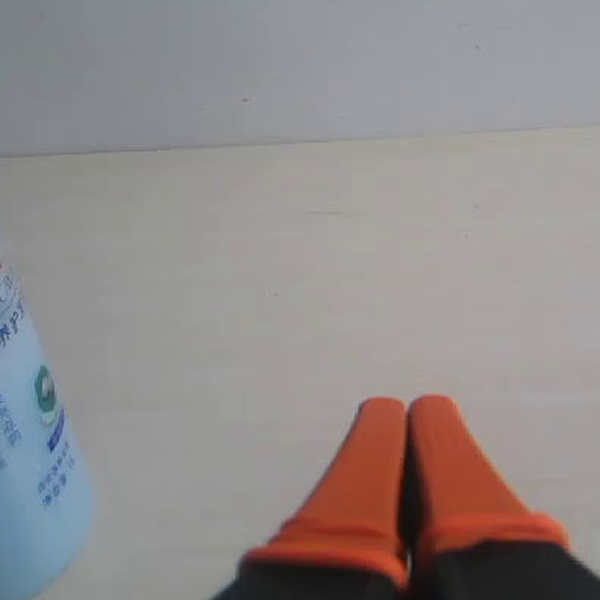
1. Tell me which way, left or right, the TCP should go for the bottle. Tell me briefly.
For alignment with the bottle, the direction of travel is left.
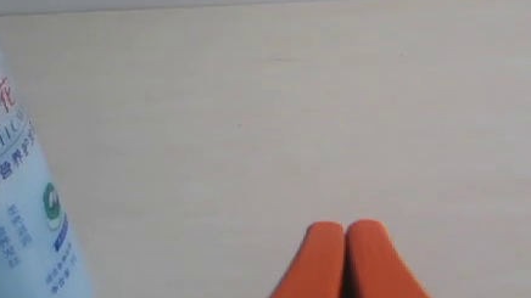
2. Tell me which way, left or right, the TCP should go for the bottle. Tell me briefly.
For alignment with the bottle, the direction of travel is left.
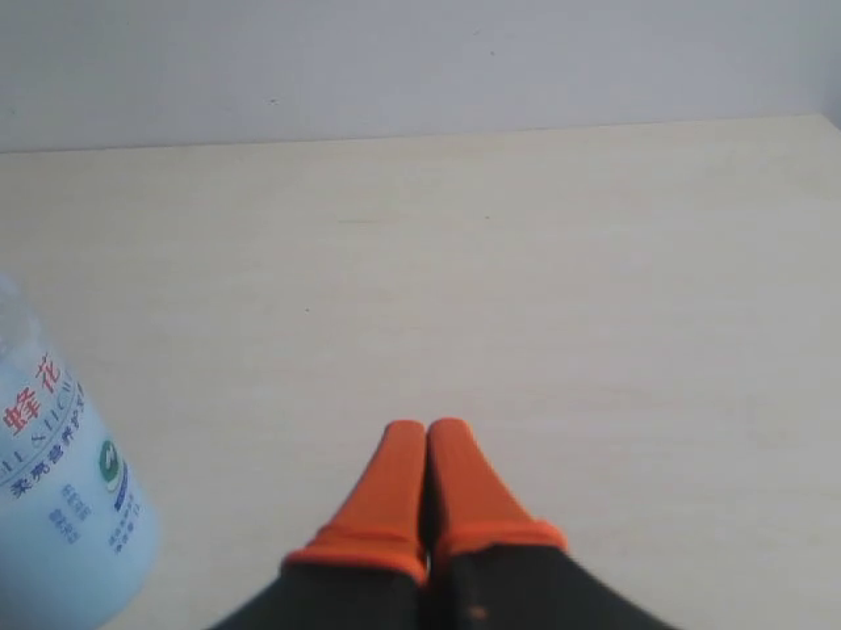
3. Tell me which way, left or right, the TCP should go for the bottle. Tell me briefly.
For alignment with the bottle, the direction of travel is left.
